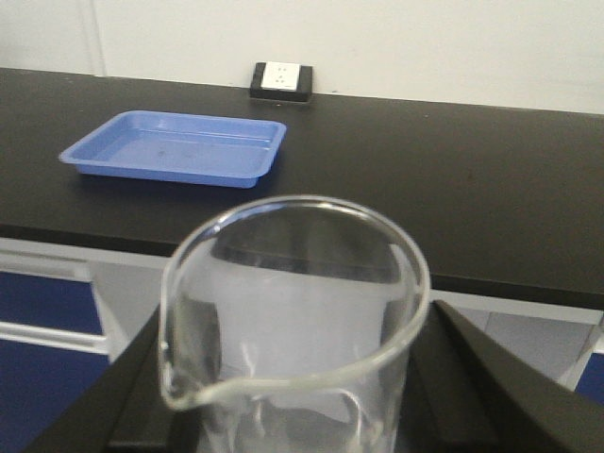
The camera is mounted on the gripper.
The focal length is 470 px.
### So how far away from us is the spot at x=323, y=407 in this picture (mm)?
88

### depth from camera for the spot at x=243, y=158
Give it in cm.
82.2

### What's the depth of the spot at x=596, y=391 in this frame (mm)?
657

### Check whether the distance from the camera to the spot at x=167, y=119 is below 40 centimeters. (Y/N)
N

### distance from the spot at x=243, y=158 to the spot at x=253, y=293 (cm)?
72.1

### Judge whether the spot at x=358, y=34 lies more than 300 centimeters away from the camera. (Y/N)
N

